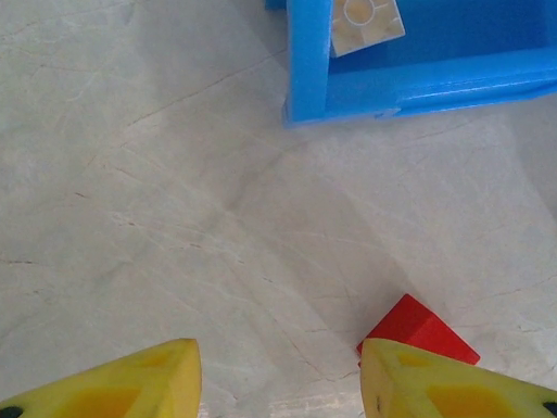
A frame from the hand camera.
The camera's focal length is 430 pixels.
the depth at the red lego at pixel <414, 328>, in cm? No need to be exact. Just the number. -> 19
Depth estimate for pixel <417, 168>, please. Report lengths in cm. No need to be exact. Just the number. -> 21
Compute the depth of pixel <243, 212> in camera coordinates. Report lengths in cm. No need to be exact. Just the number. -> 21
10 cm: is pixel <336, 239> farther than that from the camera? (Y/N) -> Y
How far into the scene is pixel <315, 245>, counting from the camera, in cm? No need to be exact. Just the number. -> 21
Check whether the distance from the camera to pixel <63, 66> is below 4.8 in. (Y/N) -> N
